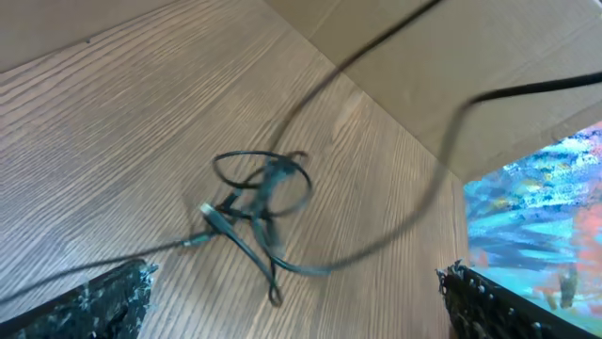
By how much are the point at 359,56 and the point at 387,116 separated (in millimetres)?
167

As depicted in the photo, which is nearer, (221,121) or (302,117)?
(221,121)

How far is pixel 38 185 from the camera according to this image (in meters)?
0.29

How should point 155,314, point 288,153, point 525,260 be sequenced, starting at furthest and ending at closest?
point 525,260
point 288,153
point 155,314

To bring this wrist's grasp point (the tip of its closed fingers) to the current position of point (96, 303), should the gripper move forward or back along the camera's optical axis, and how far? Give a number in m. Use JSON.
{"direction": "back", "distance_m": 0.025}

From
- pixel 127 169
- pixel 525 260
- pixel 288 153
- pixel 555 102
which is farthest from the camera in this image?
pixel 525 260

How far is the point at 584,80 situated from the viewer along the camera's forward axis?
0.62 metres

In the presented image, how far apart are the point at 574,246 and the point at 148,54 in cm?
119.7

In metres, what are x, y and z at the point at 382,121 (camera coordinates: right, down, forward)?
(0.202, -0.123, 0.768)

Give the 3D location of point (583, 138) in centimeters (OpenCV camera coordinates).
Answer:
(65.6, -7.2, 70.5)

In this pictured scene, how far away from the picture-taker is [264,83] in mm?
573

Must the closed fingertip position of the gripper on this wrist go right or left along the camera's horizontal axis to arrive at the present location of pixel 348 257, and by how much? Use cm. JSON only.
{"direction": "right", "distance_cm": 7.4}

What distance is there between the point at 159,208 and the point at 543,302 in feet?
4.34

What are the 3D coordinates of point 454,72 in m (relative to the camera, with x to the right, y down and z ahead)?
(0.348, -0.221, 0.692)

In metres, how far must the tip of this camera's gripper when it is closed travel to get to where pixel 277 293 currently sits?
0.31

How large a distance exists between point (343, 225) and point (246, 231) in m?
0.18

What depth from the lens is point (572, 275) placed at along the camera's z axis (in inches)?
37.94

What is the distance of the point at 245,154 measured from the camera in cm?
46.1

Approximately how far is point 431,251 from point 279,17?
2.059 ft

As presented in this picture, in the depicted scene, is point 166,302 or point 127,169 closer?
point 166,302

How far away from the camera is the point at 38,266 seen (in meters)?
0.27

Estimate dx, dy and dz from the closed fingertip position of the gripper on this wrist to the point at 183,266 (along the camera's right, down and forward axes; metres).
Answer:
(-0.128, 0.071, 0.239)

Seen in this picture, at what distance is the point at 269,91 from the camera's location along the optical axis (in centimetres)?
56.9

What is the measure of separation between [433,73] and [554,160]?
0.39 meters

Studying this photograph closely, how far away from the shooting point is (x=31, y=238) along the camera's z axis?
0.27m

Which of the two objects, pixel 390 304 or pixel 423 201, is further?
pixel 423 201

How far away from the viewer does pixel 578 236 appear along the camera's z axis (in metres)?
0.88
